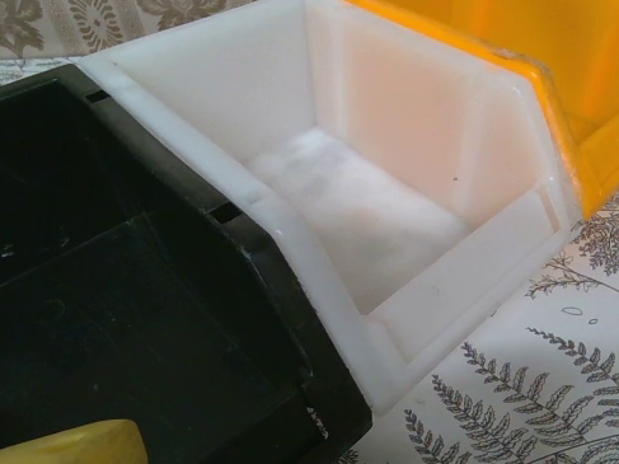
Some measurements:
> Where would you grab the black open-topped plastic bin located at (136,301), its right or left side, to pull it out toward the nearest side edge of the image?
left
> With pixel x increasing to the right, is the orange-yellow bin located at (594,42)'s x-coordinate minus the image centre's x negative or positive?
positive
